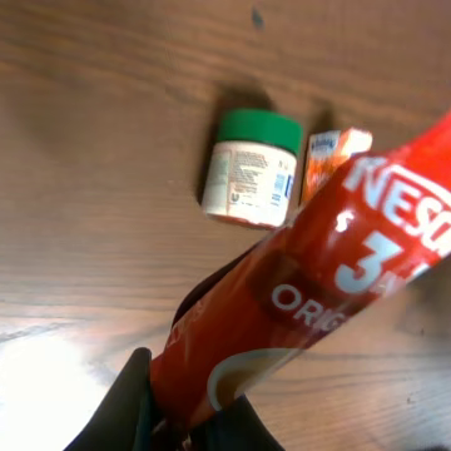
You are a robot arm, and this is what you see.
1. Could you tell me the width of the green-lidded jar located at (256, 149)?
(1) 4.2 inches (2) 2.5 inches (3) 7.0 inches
2
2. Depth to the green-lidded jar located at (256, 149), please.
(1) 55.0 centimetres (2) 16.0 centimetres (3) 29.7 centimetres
3
